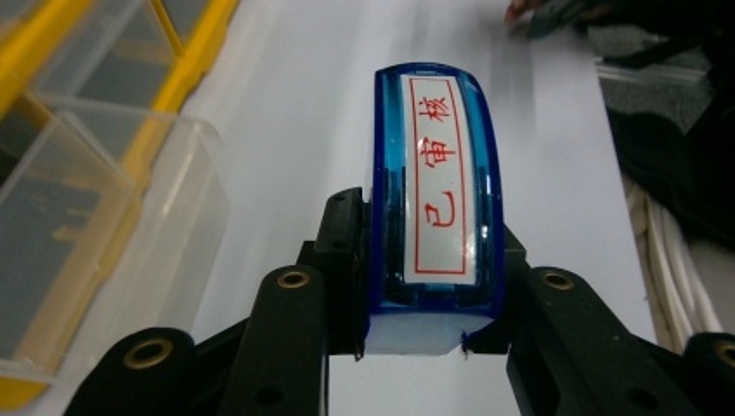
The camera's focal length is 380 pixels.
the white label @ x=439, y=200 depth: 72 millimetres.
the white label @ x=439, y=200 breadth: 13 millimetres.
